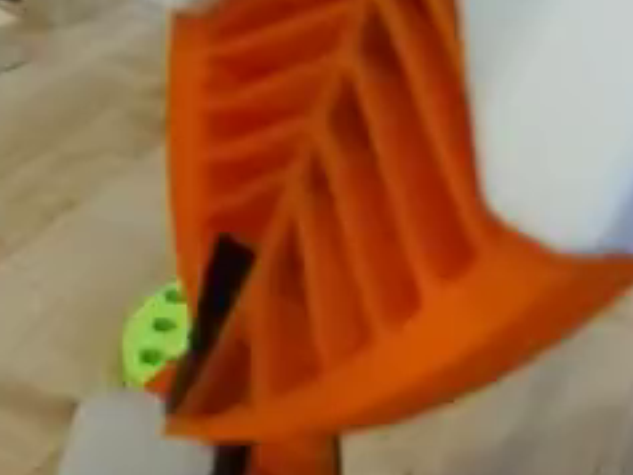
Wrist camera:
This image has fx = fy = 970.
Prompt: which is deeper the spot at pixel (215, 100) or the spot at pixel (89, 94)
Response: spot at pixel (89, 94)

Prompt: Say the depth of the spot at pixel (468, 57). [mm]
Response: 109

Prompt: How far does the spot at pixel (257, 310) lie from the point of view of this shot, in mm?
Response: 134

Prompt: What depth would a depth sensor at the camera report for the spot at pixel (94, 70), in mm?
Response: 604

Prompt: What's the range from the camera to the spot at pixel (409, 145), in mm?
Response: 123

